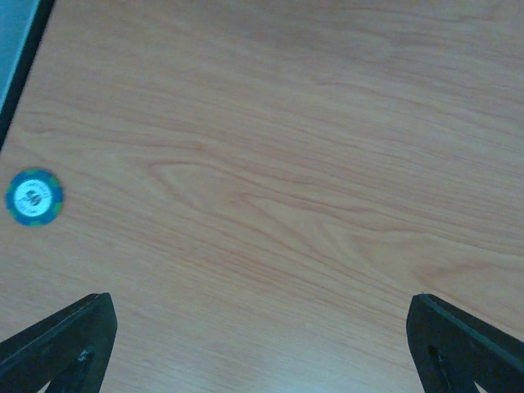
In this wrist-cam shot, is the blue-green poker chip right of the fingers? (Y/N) N.
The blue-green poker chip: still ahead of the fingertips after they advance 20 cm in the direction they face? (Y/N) N.
